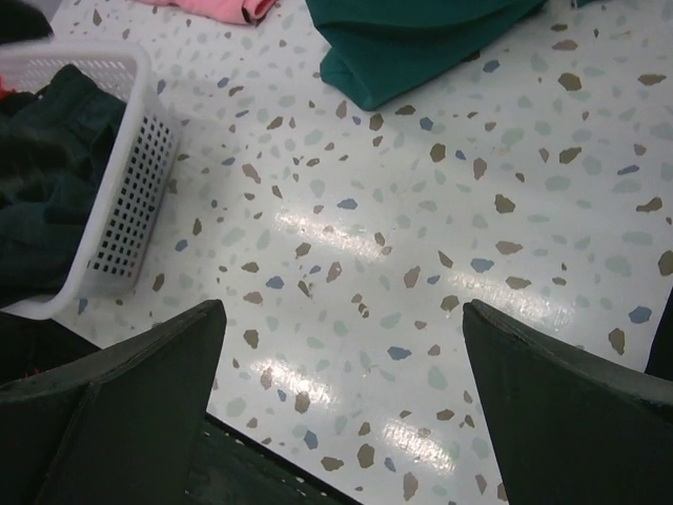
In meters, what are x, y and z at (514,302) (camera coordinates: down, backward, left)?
(0.036, -0.338, -0.139)

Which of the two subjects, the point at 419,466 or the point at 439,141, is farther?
the point at 439,141

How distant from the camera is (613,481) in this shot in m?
0.067

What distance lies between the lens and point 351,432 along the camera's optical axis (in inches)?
13.78

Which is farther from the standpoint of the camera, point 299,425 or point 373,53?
point 299,425

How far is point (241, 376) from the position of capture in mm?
389

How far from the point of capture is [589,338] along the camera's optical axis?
12.46 inches

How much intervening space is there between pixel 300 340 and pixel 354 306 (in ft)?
0.196

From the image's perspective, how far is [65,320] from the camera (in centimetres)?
46.4

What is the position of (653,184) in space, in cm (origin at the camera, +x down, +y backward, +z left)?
(-6.0, -32.8, -24.8)

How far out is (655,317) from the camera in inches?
12.11

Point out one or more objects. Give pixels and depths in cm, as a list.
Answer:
- teal hem (421, 43): 34.7 cm
- basket (127, 201): 39.3 cm

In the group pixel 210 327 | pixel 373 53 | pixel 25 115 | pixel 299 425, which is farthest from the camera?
pixel 25 115

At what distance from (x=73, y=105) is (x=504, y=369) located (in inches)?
18.89

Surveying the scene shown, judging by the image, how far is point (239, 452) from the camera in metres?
0.371

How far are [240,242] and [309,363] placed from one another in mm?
142

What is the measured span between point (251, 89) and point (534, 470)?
46.5cm

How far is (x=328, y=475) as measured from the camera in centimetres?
34.7
